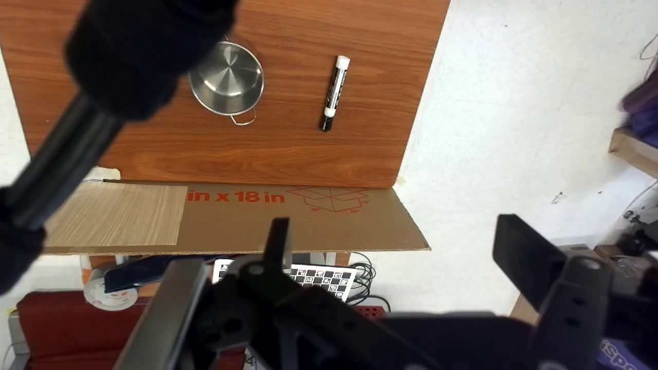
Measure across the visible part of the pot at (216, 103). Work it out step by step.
Physical span ≈ 10.3 cm
Edges: (213, 112), (245, 47)
Span in pixels = √((245 - 213)² + (112 - 47)²) = 72 px
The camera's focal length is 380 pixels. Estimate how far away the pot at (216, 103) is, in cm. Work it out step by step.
Distance from the camera = focal length · physical span / span in pixels = 380 · 10.3 / 72 = 54.4 cm
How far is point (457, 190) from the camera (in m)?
1.565
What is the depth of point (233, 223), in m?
0.569
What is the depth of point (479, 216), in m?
1.666
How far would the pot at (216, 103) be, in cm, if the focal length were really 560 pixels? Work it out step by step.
Distance from the camera = focal length · physical span / span in pixels = 560 · 10.3 / 72 = 80.1 cm
